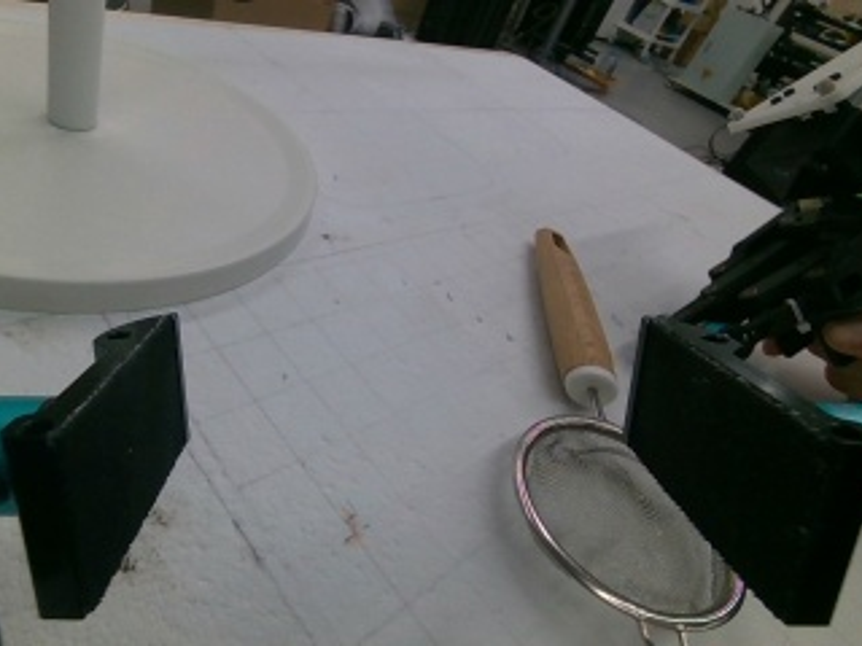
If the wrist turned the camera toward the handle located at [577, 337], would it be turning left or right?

right

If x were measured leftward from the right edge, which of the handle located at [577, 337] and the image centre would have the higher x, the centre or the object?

the centre

